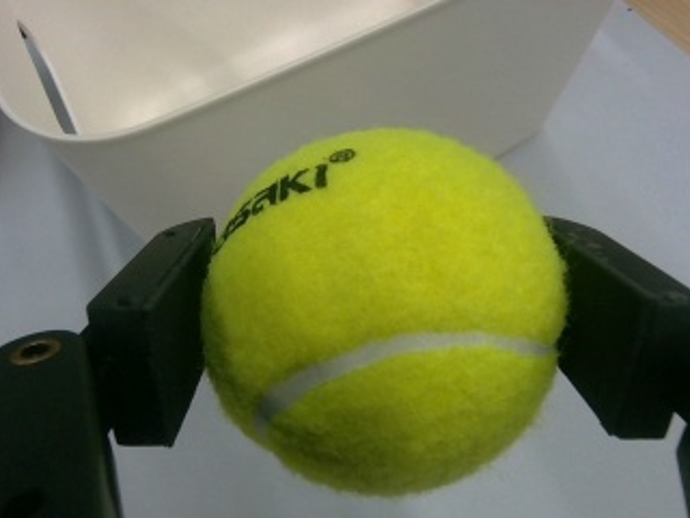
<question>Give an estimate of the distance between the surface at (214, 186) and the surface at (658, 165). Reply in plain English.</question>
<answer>roughly 27 cm</answer>
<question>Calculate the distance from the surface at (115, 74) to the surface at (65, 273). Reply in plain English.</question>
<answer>It comes to 13 cm.</answer>
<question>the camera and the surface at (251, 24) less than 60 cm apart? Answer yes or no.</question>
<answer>Yes.</answer>
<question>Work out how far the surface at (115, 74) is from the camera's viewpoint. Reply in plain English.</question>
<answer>Looks like 29 cm.</answer>
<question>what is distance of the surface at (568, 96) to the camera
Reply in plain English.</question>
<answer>31 cm, roughly.</answer>
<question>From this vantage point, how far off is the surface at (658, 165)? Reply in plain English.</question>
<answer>Estimated at 29 cm.</answer>
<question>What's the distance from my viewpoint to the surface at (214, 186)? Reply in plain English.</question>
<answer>Depth: 16 cm.</answer>
